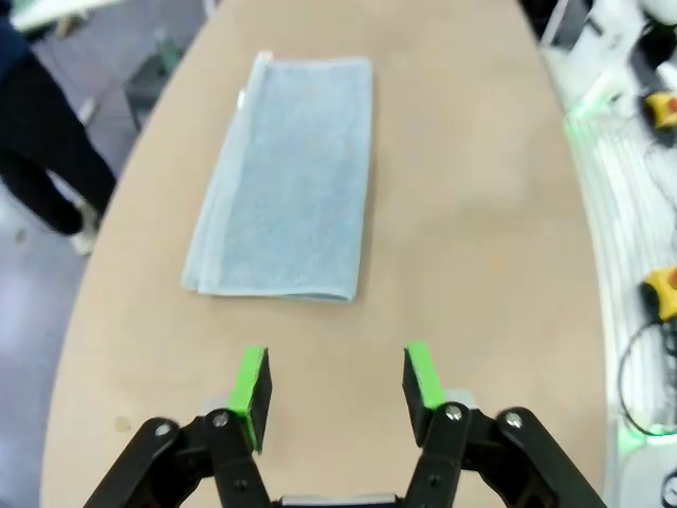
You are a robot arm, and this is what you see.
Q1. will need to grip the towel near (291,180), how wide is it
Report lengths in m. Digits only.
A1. 0.182

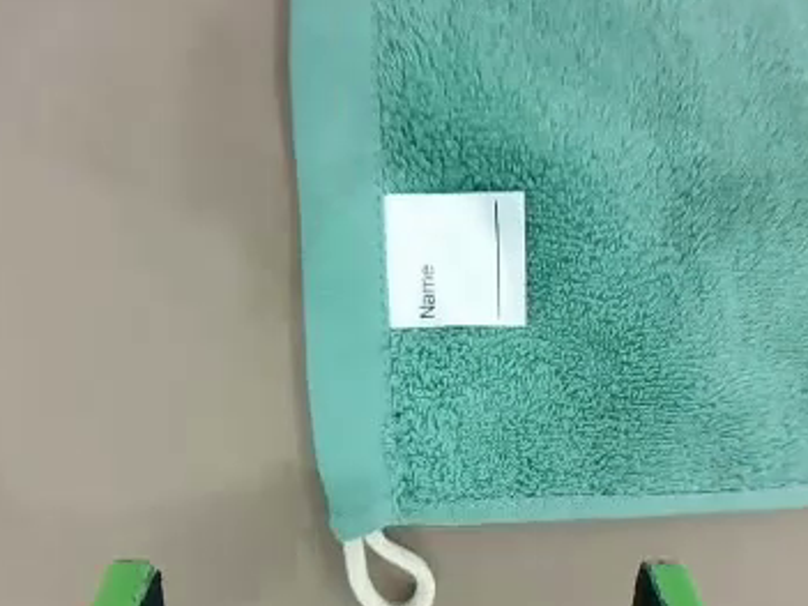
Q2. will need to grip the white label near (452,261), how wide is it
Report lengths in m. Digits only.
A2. 0.032

